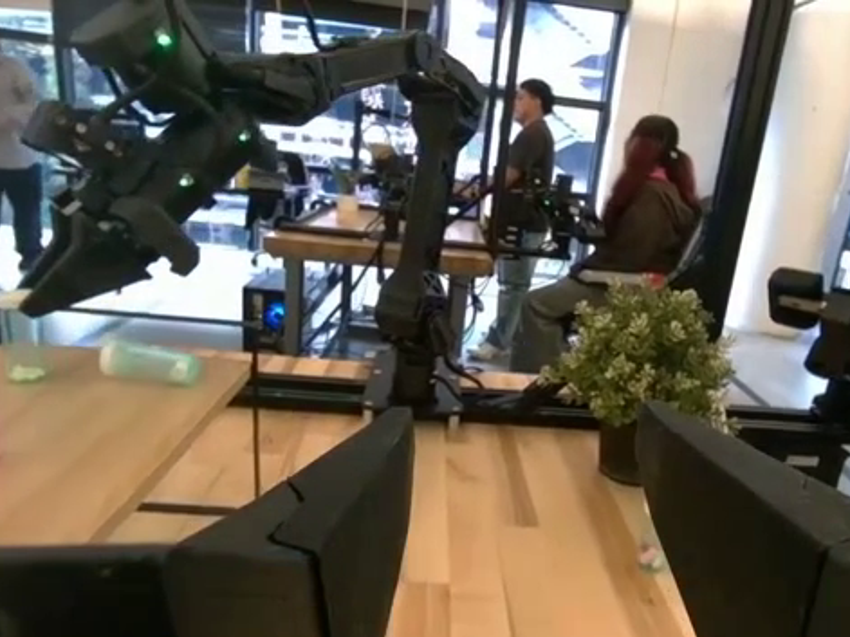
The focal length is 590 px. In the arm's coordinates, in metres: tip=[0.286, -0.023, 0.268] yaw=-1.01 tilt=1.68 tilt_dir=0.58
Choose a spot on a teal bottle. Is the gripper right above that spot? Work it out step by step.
Teal bottle: pixel (150, 361)
Spot straight below the gripper: below the picture
Gap right in the picture ≈ -0.242 m
Gap up in the picture ≈ 0.315 m
Picture right, in the arm's axes = (cos(yaw), sin(yaw)) = (cos(-1.01), sin(-1.01)) = (0.532, -0.847)
Picture up, in the arm's axes = (-sin(yaw), cos(yaw)) = (0.847, 0.532)
Move = gap right × picture right + gap up × picture up = -0.242 × (0.532, -0.847) + 0.315 × (0.847, 0.532) = (0.138, 0.373) m
Goal = tip + move = (0.286, -0.023) + (0.138, 0.373) = (0.424, 0.350) m
Length of the move = √(0.138² + 0.373²) = 0.398 m
Lined up (within 0.02 m)? 0.398 ≥ 0.02, so no
